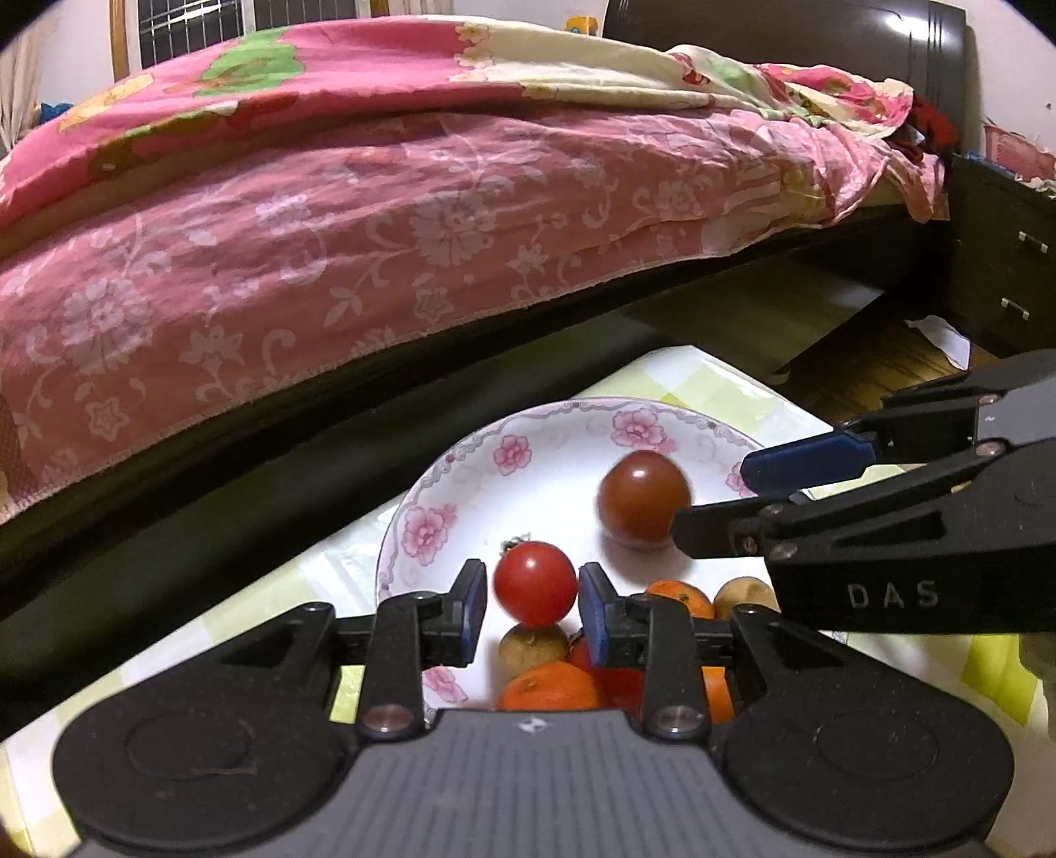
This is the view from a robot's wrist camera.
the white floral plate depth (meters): 0.234
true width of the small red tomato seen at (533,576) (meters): 0.025
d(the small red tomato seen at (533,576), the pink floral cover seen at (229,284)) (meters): 0.164
